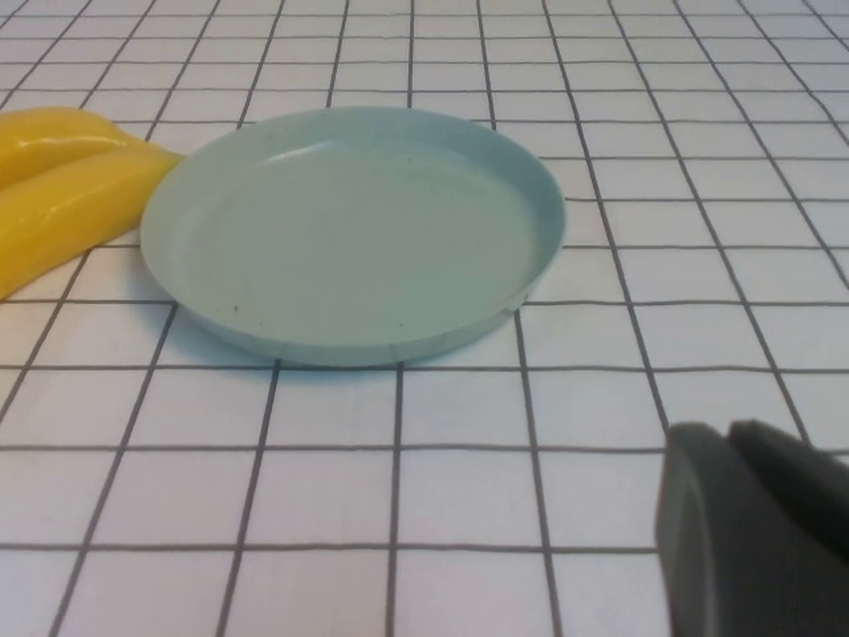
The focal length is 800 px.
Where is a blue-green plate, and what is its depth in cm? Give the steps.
Position in the image: (345, 224)
Edges: (139, 236), (563, 236)
Size in pixels = 563 - 139 = 424 px
Actual size ~ 19.1 cm
Depth = focal length * actual size / size in pixels = 800 * 19.1 / 424 = 36.0 cm
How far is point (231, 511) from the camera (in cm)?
27.5
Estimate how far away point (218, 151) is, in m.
0.42
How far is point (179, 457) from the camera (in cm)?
29.3
